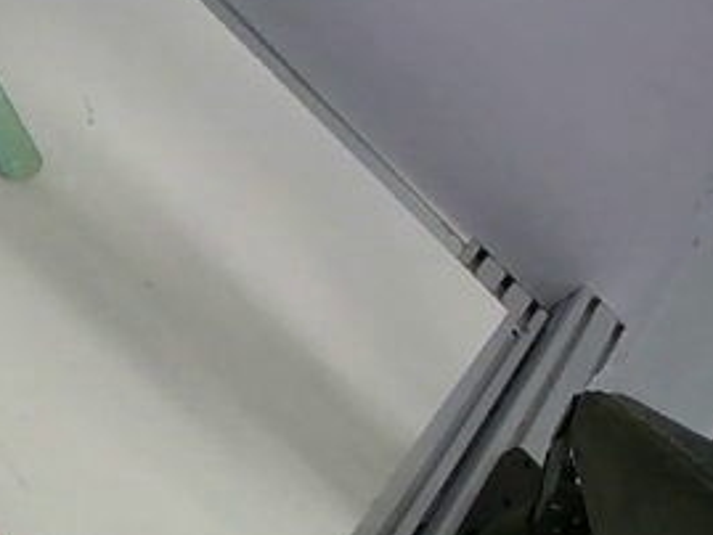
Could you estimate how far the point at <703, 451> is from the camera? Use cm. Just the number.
12.0
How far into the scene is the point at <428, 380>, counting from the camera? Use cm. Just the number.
70.2
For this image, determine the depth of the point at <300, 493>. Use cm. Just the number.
58.8
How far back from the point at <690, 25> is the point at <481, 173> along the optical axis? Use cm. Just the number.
12.8
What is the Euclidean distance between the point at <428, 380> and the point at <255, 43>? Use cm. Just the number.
30.3
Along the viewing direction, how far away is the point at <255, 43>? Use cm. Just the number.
81.2
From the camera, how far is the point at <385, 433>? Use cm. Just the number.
65.4
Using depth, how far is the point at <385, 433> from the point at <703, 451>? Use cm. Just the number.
54.1
